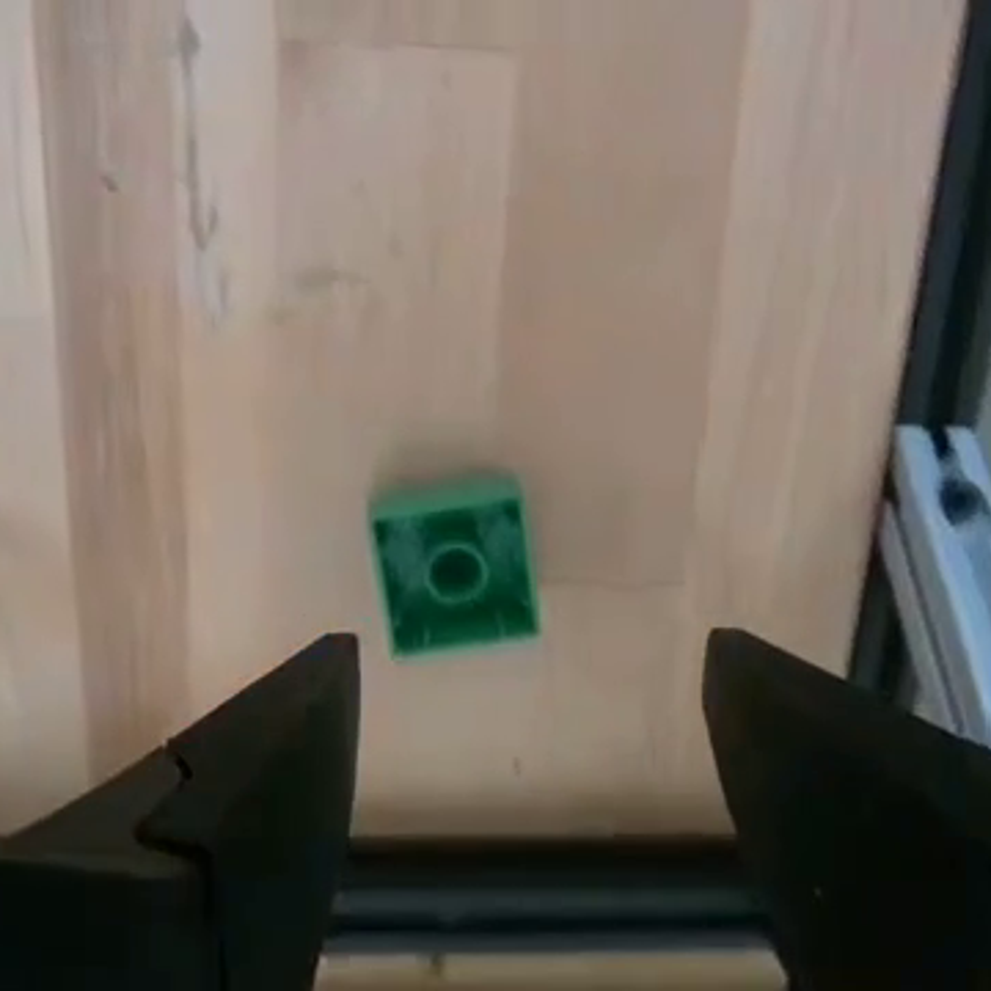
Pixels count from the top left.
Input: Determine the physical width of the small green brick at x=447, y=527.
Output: 30 millimeters
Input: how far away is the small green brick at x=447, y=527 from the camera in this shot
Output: 175 millimeters
